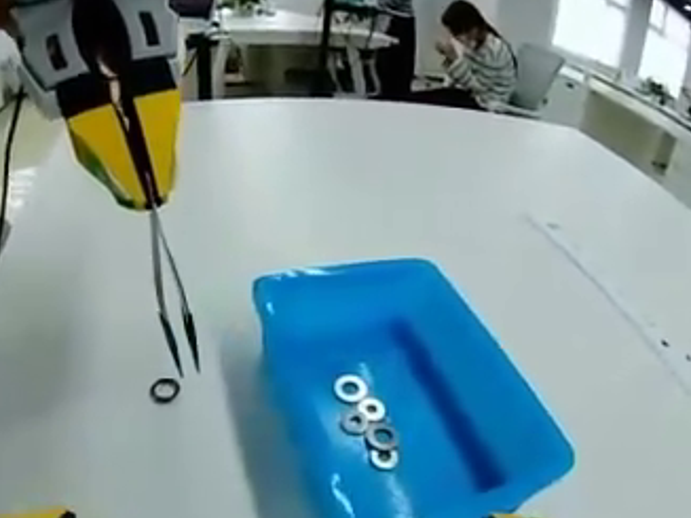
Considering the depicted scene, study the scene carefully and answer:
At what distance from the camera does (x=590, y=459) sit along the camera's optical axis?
0.240m

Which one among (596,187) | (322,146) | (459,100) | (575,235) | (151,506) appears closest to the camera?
(151,506)

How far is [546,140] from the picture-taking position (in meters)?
0.879

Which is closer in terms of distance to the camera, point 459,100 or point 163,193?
point 163,193

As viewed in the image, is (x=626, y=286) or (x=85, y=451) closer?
(x=85, y=451)

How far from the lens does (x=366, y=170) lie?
1.800ft

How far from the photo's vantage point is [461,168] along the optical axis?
61.6 cm

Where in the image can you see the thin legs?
[161, 282]

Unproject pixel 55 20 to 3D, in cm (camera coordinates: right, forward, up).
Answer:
(-12.9, 15.7, 12.0)

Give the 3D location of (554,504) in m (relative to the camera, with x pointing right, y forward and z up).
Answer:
(0.128, 0.212, -0.135)

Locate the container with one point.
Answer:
(419, 512)

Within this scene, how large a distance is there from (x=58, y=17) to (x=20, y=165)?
273.9 cm

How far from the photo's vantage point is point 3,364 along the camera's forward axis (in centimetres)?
22.7

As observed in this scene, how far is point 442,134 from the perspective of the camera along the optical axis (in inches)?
29.10

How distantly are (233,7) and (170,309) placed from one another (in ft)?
10.207

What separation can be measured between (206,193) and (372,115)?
0.423 metres

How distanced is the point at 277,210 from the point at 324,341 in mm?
185

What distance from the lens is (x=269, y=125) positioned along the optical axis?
652 millimetres

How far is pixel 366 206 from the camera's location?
0.467 meters
